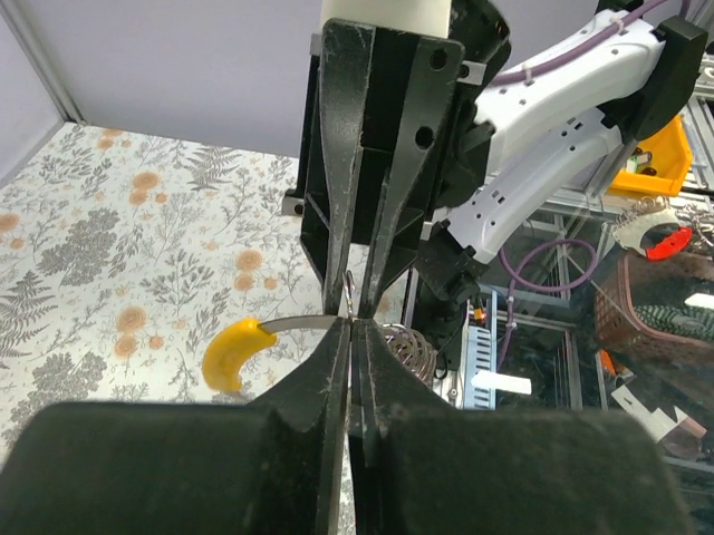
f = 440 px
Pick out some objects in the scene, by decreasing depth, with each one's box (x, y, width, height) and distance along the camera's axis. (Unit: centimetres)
- yellow plastic bin: [608, 116, 85, 80], 77.1 cm
- brown wicker basket: [595, 252, 119, 112], 65.9 cm
- white paper piece: [471, 371, 61, 24], 56.8 cm

